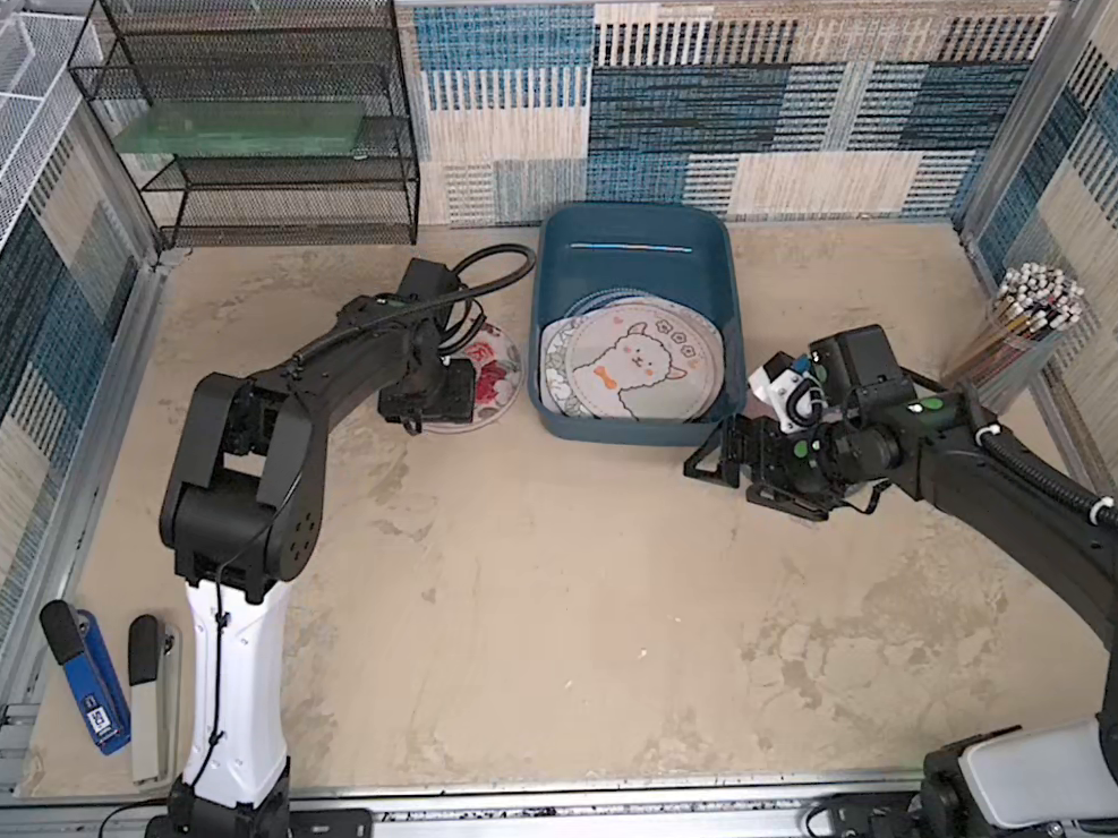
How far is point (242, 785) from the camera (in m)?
0.631
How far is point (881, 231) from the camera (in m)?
1.254
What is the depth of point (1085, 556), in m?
0.498
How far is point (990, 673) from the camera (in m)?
0.847
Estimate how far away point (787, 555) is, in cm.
92.6
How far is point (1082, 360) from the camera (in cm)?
104.0
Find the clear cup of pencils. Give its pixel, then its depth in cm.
(1037, 302), 89.9 cm
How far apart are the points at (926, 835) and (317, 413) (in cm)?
62.7
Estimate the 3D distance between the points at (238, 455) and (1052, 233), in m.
1.017
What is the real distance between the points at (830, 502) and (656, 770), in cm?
30.1
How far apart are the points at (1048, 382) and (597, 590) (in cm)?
66.3
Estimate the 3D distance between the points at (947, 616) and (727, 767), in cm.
28.3
